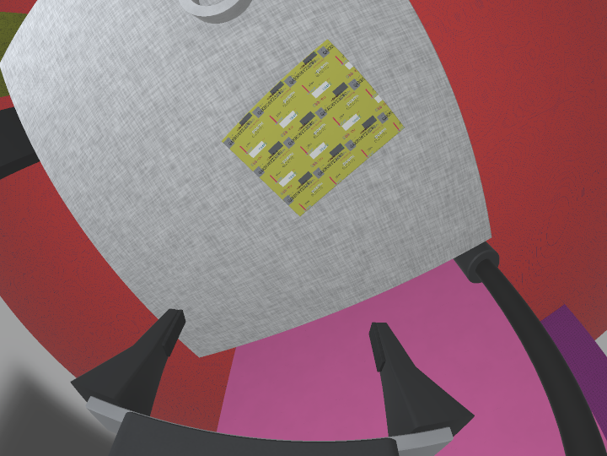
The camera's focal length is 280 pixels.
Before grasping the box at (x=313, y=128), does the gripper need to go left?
no

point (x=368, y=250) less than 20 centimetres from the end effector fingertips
no

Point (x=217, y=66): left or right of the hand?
left

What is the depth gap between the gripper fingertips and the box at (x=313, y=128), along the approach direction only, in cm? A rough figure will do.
around 27 centimetres

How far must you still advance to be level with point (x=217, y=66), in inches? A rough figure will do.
around 14 inches

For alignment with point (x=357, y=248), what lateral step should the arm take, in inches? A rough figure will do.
right by 4 inches

